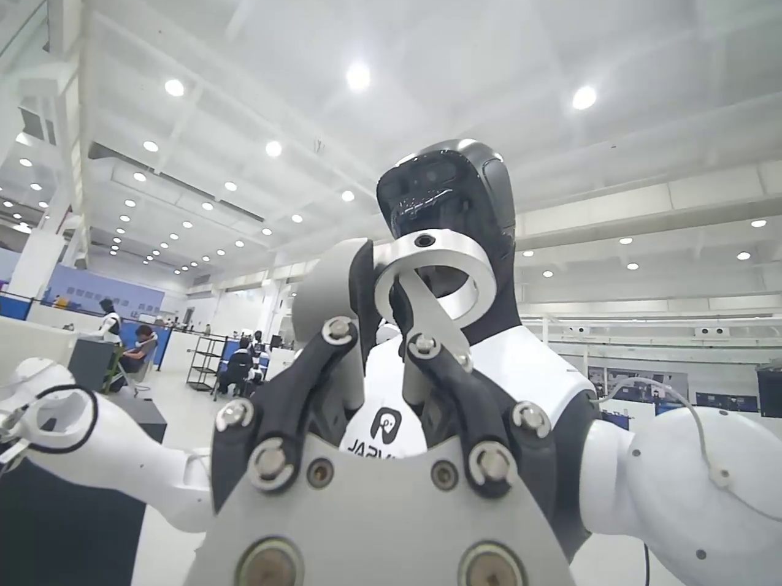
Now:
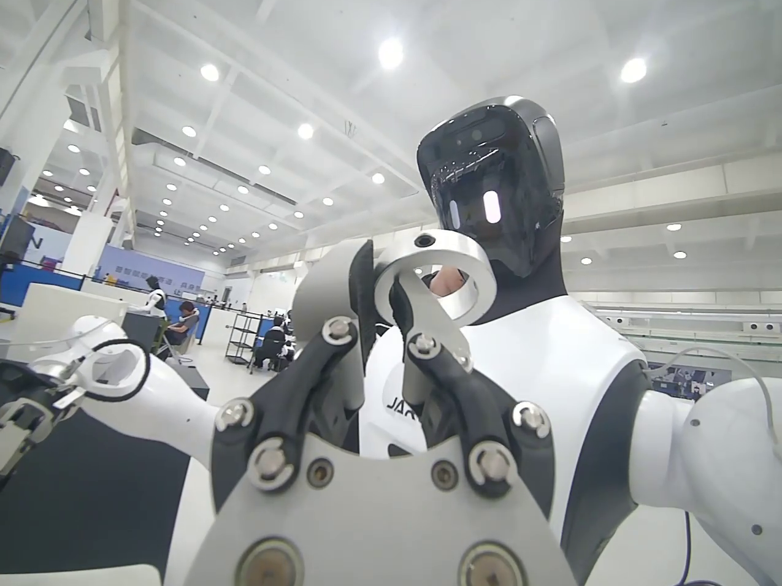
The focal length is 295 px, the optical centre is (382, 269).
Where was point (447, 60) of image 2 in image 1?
[413, 84]
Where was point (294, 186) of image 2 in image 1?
[261, 203]
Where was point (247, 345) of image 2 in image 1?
[210, 370]
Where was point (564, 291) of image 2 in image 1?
[518, 321]
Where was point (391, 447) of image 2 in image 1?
hidden
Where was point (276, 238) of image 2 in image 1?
[242, 255]
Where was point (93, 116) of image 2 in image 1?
[48, 129]
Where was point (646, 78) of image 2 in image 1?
[596, 104]
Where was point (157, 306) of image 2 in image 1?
[111, 331]
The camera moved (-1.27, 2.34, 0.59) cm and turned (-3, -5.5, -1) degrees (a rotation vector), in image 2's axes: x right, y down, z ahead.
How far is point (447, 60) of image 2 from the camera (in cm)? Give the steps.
Match in image 1: (413, 84)
Lens distortion: small
With the camera's turn undone = (413, 84) rotated by (3, 5.5, 1) degrees = (447, 59)
Parallax in y = 59 - 60 = -1 px, too small to triangulate
Depth by eye ~ 387.6 cm
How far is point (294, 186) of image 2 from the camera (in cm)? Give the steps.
Match in image 1: (261, 203)
Lens distortion: small
With the camera's turn undone = (261, 203) rotated by (3, 5.5, 1) degrees = (293, 187)
Parallax in x = 293 - 294 = -1 px, too small to triangulate
Depth by eye ~ 681.9 cm
